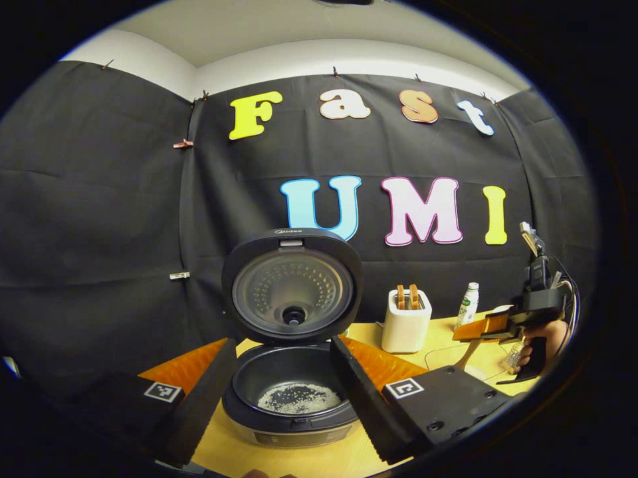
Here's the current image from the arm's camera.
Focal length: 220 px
Does the spot at (x=242, y=298) appear closer to the camera than the spot at (x=111, y=170) in this picture? (yes/no)
Yes.
Does the spot at (x=393, y=104) sit beyond the 200 cm mark from the camera? (yes/no)
No.
Compute the depth of the spot at (x=283, y=175) in camera coordinates.
Approximately 87.5 cm.
Of the spot at (x=273, y=83) and the spot at (x=104, y=248), which has the smaller depth?
The spot at (x=104, y=248).
Along the viewing direction, how far away is the spot at (x=145, y=123)?
Approximately 56.7 cm.
Estimate the true distance between the spot at (x=104, y=248) and the spot at (x=283, y=175).
Approximately 80.0 cm.
